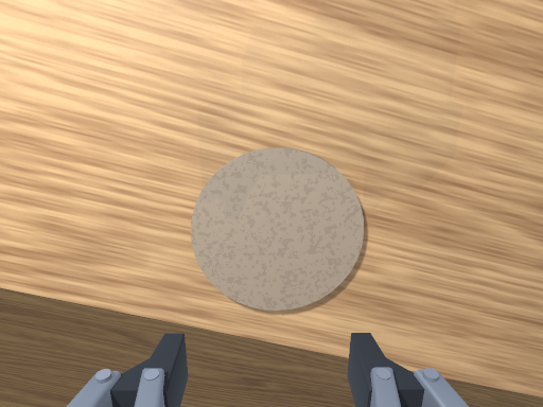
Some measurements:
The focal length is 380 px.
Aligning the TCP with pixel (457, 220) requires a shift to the right.
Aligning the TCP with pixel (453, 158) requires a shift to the right.
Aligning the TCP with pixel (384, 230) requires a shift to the right.
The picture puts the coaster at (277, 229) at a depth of 204mm.
